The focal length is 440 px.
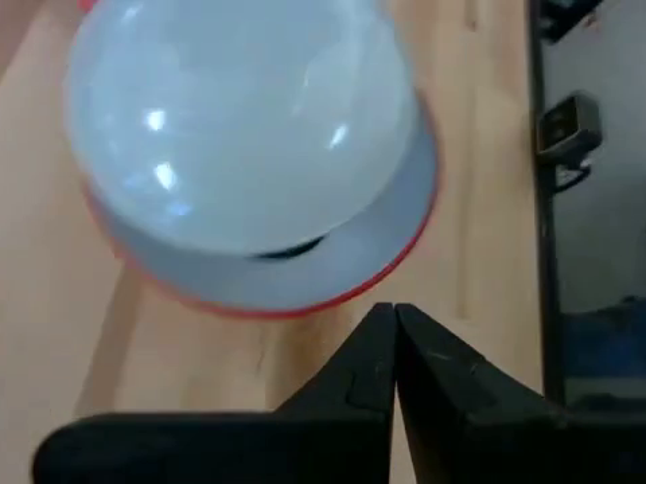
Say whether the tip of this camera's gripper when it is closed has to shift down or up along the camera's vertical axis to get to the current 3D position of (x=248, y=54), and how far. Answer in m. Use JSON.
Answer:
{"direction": "up", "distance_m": 0.067}

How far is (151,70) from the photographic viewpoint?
112 mm

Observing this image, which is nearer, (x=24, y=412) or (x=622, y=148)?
(x=24, y=412)

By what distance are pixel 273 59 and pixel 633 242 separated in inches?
70.28

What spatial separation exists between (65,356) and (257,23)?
20.0 cm

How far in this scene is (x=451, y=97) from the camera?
376mm

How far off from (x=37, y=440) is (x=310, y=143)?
0.681 ft

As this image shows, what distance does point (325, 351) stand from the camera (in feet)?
0.88

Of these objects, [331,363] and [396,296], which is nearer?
[331,363]

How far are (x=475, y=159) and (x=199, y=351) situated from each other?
26.4 centimetres

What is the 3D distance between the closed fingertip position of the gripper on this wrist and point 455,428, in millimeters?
48

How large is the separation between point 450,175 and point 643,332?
31.27 inches

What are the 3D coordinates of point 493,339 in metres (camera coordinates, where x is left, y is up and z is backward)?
(-0.125, -0.071, -0.310)

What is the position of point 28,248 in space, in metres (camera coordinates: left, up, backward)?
(0.155, -0.003, -0.241)

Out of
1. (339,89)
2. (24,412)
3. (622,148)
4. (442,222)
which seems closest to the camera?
(339,89)

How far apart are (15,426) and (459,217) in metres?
0.30

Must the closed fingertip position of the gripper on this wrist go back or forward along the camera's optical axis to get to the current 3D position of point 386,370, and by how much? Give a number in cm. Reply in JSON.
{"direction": "back", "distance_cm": 3.9}

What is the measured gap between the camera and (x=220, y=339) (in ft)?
0.83

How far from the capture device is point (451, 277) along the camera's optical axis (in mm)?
316

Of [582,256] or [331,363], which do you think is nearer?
[331,363]

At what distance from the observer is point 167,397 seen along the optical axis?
0.776ft

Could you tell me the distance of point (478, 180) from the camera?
13.95 inches

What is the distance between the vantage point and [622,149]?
1.65m

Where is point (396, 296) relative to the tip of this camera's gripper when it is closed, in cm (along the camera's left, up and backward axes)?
(-3.3, -1.7, -18.9)

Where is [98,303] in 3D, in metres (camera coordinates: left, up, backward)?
(0.120, -0.033, -0.242)

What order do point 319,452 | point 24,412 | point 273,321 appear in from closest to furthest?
point 319,452, point 24,412, point 273,321

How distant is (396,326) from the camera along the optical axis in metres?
0.09
